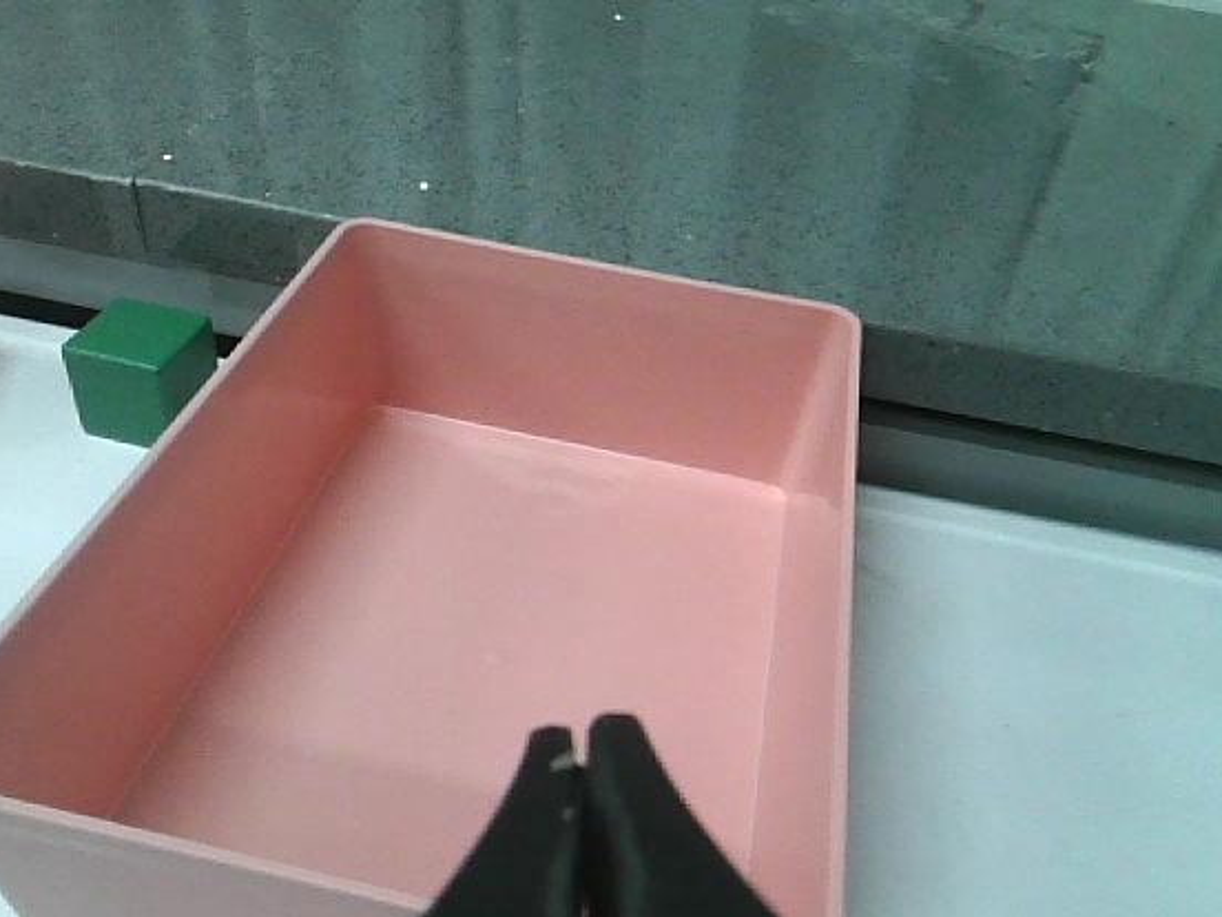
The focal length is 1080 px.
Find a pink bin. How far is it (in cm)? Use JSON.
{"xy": [826, 557], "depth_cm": 39.0}
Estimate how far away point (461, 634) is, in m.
0.437
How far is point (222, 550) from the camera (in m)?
0.416
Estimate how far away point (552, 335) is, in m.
0.505
